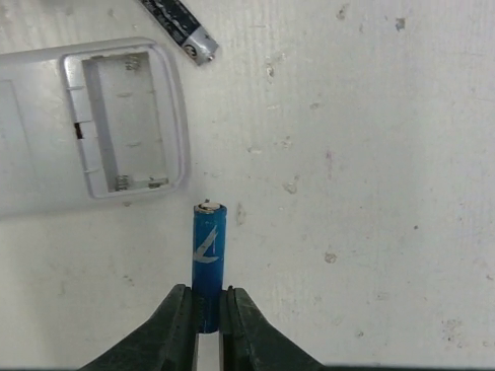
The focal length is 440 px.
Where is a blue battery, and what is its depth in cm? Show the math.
Location: (209, 211)
Edge pixels: (204, 333), (210, 202)
Size in pixels = sqrt((210 - 204)**2 + (333 - 202)**2) = 131 px
True size ~ 4.3 cm
Distance from the camera = focal length * true size / size in pixels = 440 * 4.3 / 131 = 14.4 cm
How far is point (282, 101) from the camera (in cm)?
16.6
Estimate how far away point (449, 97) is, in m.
0.171
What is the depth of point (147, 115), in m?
0.162
